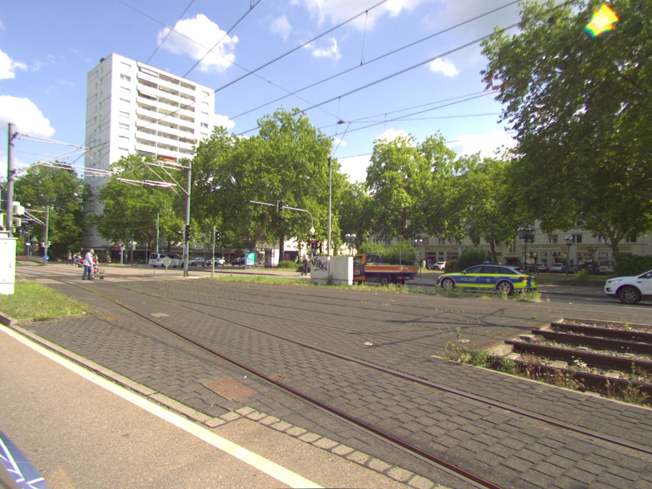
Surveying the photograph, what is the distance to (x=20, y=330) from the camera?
777 cm

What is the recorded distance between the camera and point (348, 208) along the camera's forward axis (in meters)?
73.9

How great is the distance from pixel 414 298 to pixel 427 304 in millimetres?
2573

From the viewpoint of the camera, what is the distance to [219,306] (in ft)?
38.4

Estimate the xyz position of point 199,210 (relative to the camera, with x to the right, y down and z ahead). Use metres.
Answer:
(-15.37, -3.98, 49.44)

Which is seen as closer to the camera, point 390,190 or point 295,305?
point 295,305

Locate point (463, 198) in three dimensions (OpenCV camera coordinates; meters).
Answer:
(19.13, -6.19, 56.64)

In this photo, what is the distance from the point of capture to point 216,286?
20.1m

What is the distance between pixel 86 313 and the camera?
930 cm

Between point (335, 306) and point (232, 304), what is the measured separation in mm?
3099

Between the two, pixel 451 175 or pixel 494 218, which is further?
pixel 451 175

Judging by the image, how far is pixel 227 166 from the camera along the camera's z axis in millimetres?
45935

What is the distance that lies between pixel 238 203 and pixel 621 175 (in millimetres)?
37928

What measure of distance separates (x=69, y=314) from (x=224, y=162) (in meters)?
41.4

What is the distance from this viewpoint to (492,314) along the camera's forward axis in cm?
1070

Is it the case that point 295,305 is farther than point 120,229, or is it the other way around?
point 120,229

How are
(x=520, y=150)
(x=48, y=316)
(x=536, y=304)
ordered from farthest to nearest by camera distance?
(x=520, y=150) > (x=536, y=304) > (x=48, y=316)

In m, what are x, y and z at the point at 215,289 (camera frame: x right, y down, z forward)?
(-4.92, 1.95, 18.16)

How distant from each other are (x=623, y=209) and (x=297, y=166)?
33.2 m

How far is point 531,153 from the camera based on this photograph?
2585 cm

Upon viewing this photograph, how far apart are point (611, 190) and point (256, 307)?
28147 mm

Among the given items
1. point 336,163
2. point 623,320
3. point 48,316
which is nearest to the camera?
point 48,316

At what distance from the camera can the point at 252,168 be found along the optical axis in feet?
153
